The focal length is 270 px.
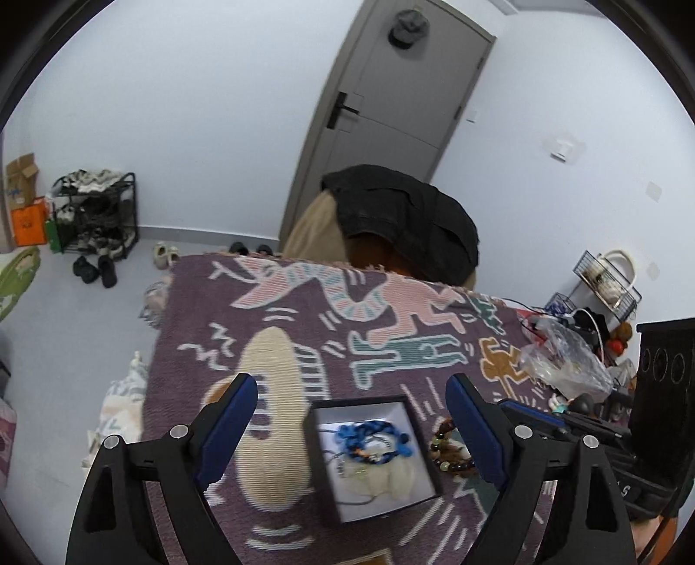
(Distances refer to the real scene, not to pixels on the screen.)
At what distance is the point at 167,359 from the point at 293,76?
1.496 m

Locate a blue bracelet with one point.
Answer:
(374, 437)

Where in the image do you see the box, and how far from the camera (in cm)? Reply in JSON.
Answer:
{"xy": [324, 461], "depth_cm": 18.9}

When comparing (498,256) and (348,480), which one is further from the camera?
(498,256)

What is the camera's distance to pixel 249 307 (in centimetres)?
36.0

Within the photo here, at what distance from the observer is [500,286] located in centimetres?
114.2

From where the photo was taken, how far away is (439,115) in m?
1.348

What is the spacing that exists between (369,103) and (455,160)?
644 mm

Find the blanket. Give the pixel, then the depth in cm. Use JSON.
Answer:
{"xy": [278, 304], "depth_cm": 38.5}

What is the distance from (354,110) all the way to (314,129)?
0.842 feet

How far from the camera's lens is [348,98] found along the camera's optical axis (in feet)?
3.886

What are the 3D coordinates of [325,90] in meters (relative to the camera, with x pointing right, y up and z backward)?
(-0.134, 1.162, -1.124)

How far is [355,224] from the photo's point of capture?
22.99 inches

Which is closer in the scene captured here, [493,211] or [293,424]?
[293,424]

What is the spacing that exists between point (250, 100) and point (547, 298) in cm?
173.6

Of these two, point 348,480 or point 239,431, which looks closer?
point 239,431

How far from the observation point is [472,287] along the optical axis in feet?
2.463

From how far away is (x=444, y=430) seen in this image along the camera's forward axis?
0.298 meters

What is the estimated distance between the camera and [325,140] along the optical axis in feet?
4.417

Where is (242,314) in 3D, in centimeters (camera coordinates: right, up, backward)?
(-14.7, -1.6, -34.5)
